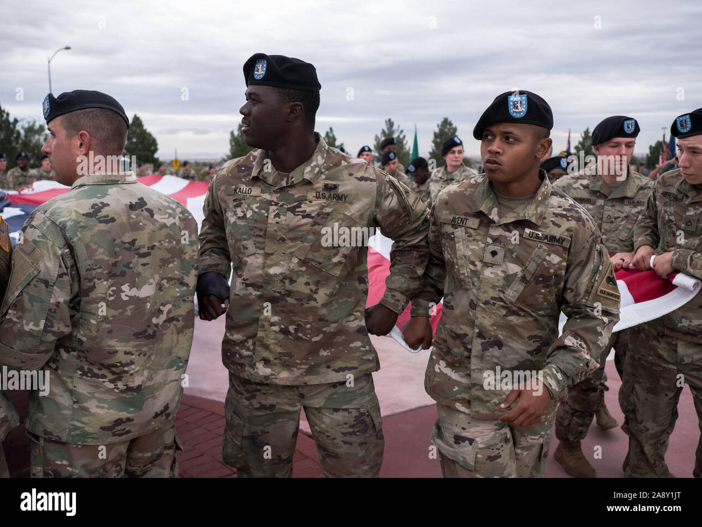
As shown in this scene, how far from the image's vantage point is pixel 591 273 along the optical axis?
2.23 m

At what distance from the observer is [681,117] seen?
119 inches

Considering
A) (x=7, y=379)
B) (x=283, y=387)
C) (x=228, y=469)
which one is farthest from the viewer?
(x=228, y=469)

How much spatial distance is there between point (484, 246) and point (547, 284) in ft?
0.96

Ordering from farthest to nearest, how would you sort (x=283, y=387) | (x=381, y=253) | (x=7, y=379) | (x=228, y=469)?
(x=381, y=253)
(x=228, y=469)
(x=283, y=387)
(x=7, y=379)

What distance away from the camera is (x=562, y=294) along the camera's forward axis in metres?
2.32

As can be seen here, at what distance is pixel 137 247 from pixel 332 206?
0.87 metres

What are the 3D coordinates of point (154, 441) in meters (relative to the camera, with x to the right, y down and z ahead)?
(-0.82, 0.74, 2.39)

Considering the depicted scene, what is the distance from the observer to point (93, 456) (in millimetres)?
2168

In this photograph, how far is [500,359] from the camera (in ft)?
7.68

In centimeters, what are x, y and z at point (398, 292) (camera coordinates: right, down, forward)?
(22, 14, 268)

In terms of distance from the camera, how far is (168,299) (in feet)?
7.69

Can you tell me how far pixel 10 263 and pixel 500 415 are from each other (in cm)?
197

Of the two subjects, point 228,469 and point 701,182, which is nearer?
point 701,182

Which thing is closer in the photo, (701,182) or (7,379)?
(7,379)

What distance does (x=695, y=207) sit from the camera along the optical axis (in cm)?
315

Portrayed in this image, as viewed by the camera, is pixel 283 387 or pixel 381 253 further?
pixel 381 253

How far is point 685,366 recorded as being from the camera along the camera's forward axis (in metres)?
3.15

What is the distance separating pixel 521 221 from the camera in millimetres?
2325

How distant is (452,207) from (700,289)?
1.59 metres

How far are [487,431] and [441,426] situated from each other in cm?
23

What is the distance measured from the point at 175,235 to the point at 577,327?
162 cm

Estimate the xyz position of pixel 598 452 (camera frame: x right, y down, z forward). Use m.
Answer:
(1.70, 1.30, 3.94)
